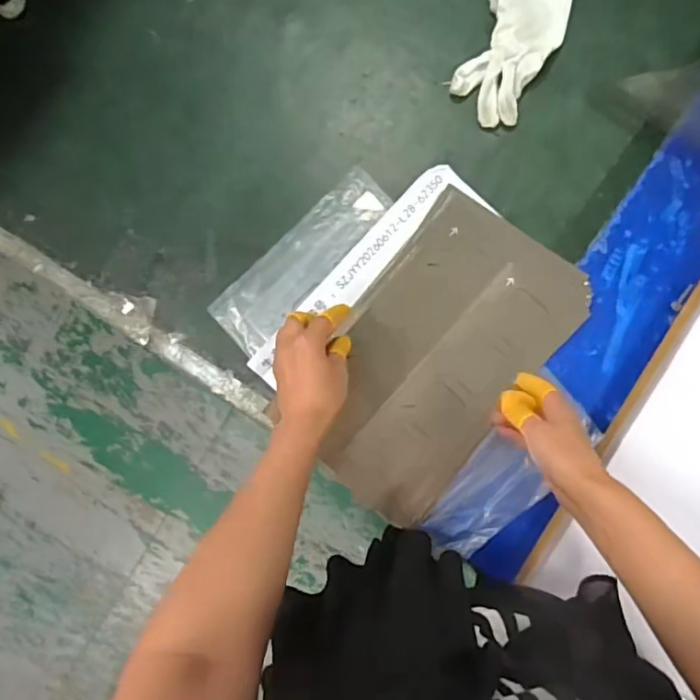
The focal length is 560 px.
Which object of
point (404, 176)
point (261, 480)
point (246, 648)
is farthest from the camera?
point (404, 176)

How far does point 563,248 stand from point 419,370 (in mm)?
197

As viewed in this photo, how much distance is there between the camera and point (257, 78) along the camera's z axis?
0.632 m

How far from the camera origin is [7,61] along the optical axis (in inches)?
26.32

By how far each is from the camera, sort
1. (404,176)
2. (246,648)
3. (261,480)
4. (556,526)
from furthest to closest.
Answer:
(404,176), (556,526), (261,480), (246,648)

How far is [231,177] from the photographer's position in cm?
62.7

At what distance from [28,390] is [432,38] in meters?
1.375

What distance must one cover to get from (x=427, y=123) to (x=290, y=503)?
16.46 inches

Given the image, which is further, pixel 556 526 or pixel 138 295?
pixel 138 295

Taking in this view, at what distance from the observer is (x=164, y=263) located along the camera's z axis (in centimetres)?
63.2

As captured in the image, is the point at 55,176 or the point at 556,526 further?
the point at 55,176

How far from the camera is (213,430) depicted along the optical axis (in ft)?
4.636

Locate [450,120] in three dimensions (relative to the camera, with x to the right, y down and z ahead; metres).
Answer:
(0.107, -0.239, 0.600)

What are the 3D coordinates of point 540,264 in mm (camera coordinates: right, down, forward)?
(197, -88, 572)

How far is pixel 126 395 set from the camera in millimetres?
1471

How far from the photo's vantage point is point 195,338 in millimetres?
618

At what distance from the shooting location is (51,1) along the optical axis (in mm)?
675

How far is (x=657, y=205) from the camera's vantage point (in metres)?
0.569

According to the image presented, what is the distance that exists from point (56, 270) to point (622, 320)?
61.0cm

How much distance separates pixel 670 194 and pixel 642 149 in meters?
0.055

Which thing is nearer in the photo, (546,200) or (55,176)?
(546,200)

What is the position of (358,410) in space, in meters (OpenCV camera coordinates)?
(0.009, 0.064, 0.575)

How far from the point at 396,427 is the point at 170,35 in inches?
19.21
